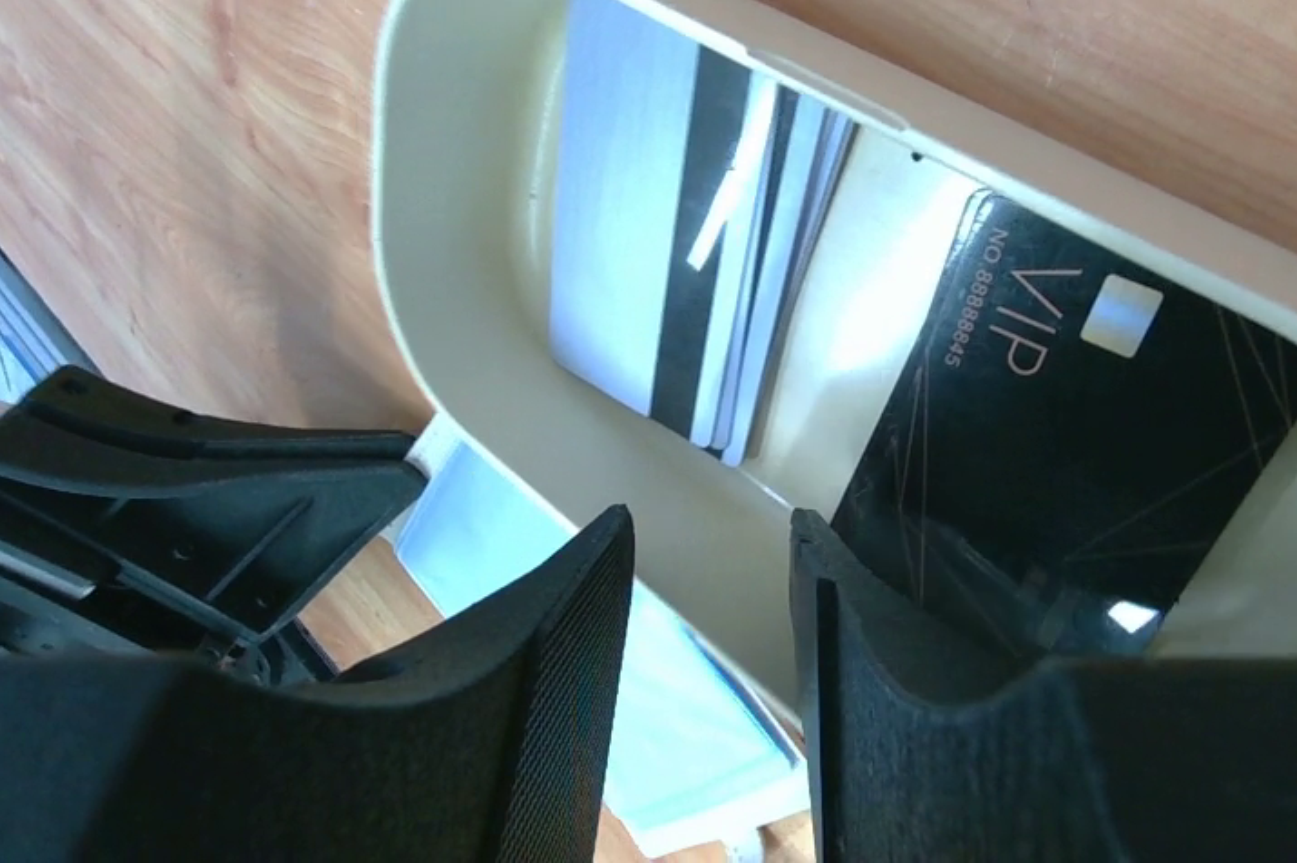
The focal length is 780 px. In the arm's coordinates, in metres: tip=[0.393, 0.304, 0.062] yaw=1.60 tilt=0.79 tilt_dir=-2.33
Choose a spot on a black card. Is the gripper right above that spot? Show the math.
Black card: at (1094, 405)
Going straight down, the gripper lands at: (794, 476)
Gap right in the picture ≈ 0.060 m
Gap up in the picture ≈ 0.029 m
Picture right, in the arm's axes = (cos(yaw), sin(yaw)) = (cos(1.60), sin(1.60)) = (-0.029, 1.000)
Picture up, in the arm's axes = (-sin(yaw), cos(yaw)) = (-1.000, -0.029)
Move = gap right × picture right + gap up × picture up = 0.060 × (-0.029, 1.000) + 0.029 × (-1.000, -0.029) = (-0.031, 0.059) m
New position = tip + move = (0.393, 0.304) + (-0.031, 0.059) = (0.362, 0.363) m
Distance to move = √((-0.031)² + 0.059²) = 0.067 m
Lined up (within 0.02 m)? 0.067 ≥ 0.02, so no
